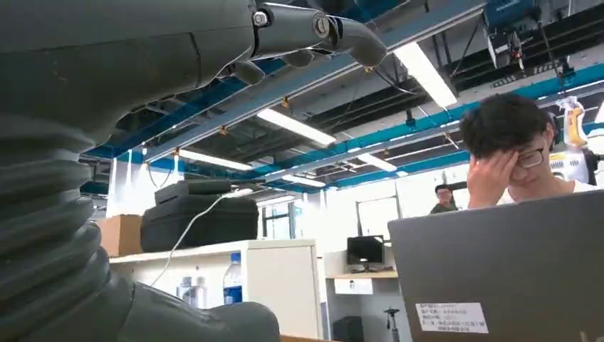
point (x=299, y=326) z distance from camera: 23.4 in
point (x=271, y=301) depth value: 21.7 in
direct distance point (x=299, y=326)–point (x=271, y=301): 3.7 in
